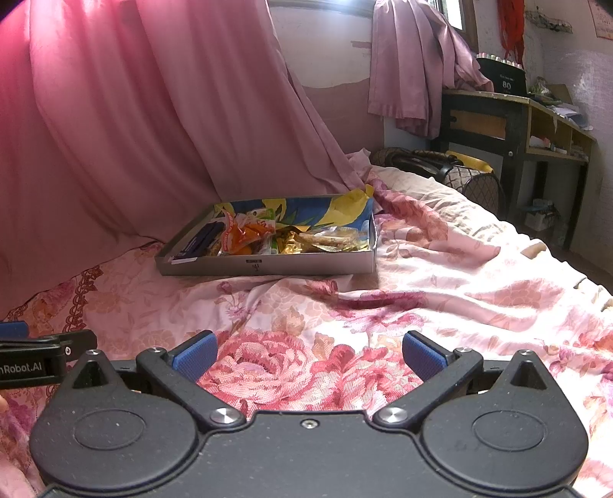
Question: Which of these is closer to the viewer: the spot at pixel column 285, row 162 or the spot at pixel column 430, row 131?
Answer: The spot at pixel column 285, row 162 is closer.

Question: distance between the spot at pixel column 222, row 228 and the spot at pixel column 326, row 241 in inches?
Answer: Looks like 7.9 inches.

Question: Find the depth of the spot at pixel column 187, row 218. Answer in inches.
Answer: About 23.8 inches from the camera.

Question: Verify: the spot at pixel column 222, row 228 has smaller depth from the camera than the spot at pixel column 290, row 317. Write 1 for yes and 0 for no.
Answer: 0

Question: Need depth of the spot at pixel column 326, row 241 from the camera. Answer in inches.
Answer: 15.1 inches or so.

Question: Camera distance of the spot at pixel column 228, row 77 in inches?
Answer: 20.8 inches.

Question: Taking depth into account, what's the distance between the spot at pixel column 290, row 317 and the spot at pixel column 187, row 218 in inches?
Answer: I get 15.9 inches.

